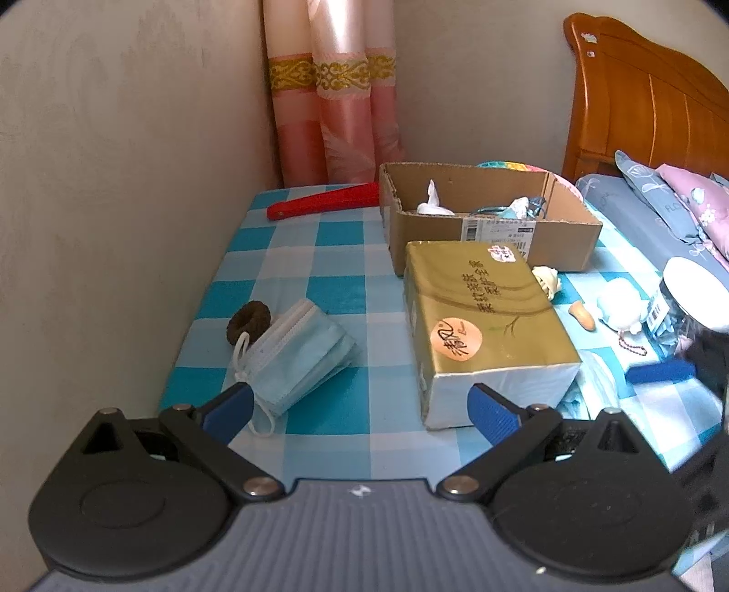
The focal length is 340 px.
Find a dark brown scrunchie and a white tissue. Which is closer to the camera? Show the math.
Dark brown scrunchie: at (251, 319), depth ≈ 26.4 cm
White tissue: at (431, 204), depth ≈ 34.3 cm
Depths: 26.4 < 34.3
Closer: dark brown scrunchie
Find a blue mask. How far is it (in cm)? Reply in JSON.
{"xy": [305, 348], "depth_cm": 22.0}
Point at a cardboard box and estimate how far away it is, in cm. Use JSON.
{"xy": [560, 241], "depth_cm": 29.7}
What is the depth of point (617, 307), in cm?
24.3
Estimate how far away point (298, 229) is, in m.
0.411
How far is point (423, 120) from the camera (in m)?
1.026
